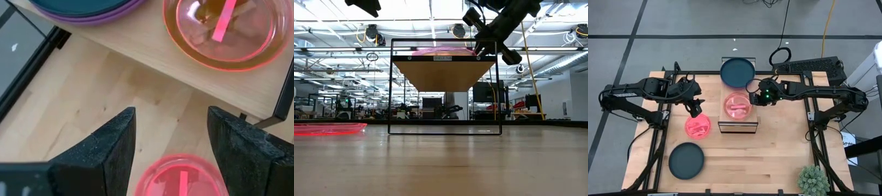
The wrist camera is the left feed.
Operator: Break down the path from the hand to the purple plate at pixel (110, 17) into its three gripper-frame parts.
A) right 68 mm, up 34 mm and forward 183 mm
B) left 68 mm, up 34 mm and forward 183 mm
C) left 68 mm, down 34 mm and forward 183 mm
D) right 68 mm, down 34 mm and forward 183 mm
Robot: B) left 68 mm, up 34 mm and forward 183 mm
